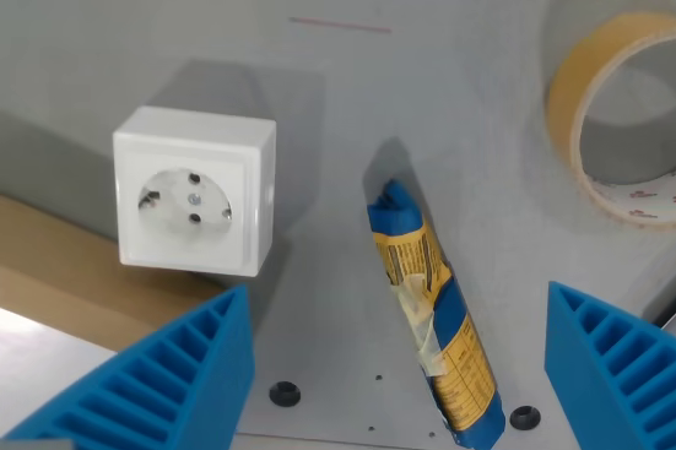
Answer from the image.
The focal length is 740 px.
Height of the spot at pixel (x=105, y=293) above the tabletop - 4.6 cm
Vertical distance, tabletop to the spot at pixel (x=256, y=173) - 4.3 cm
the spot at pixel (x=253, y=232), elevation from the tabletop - 4.4 cm
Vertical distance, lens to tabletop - 35.2 cm
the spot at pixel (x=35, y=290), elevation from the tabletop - 5.8 cm
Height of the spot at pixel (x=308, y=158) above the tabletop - 0.0 cm
